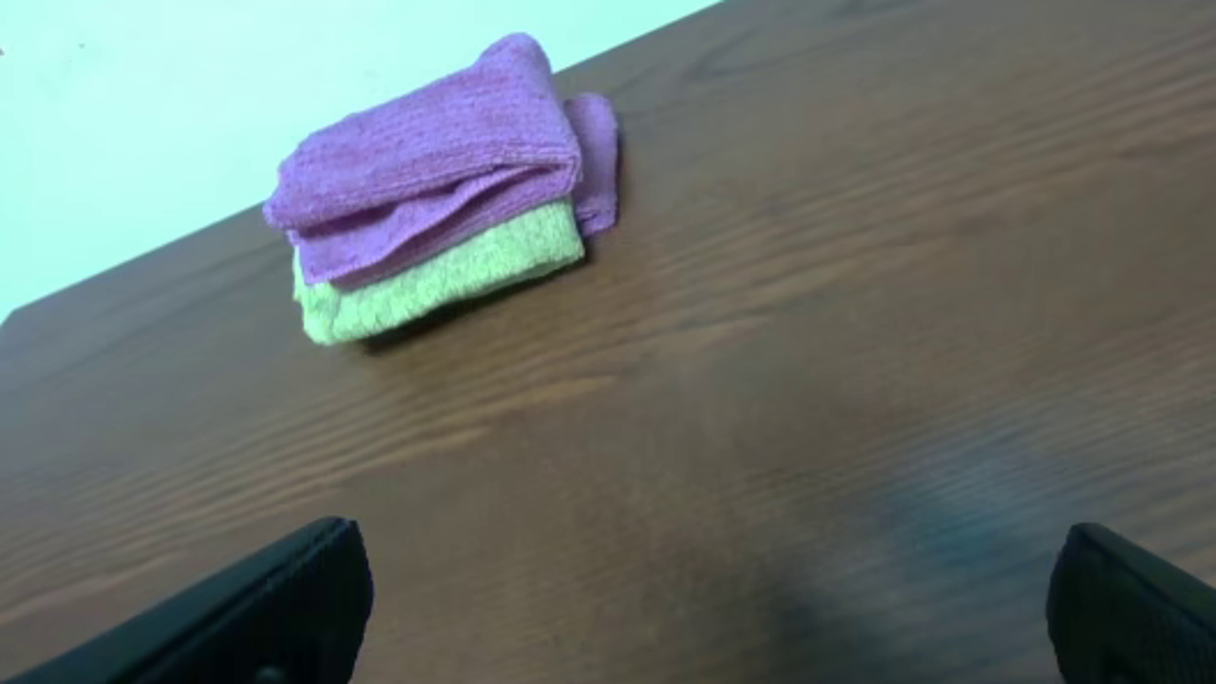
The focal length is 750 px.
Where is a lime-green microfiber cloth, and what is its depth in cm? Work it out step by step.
Location: (528, 245)
Opposite edges: (302, 304), (580, 241)
Size in the image = sqrt((580 - 302)**2 + (304 - 241)**2) = 285 px
True size ~ 14.1 cm
Depth = focal length * true size / size in the image = 750 * 14.1 / 285 = 37.1 cm
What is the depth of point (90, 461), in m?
0.426
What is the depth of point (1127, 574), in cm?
7.9
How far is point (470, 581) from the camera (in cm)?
28.0
